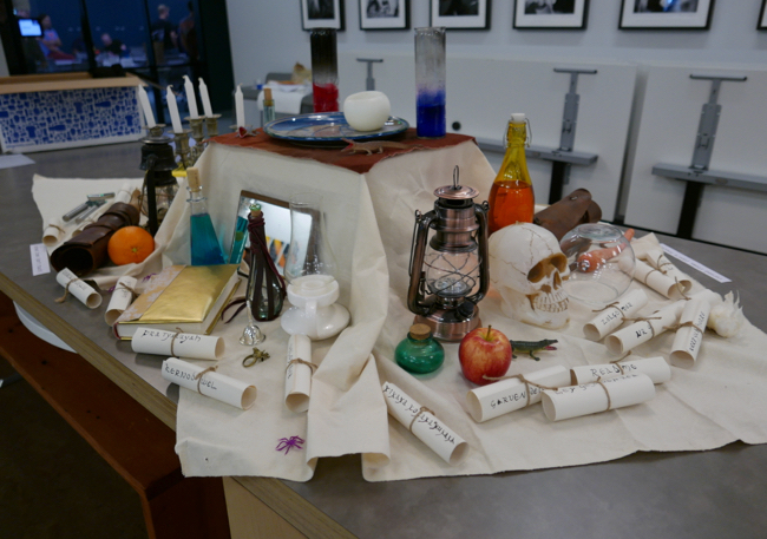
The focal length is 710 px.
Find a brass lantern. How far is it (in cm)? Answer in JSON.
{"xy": [450, 262], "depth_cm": 117.2}
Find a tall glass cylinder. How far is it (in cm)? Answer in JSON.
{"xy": [430, 81], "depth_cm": 127.0}
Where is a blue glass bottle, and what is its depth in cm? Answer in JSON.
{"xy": [202, 227], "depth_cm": 129.2}
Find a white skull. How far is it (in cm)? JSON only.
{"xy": [530, 275], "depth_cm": 112.1}
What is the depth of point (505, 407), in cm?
95.2
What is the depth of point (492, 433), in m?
0.94
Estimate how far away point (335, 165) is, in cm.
116.5
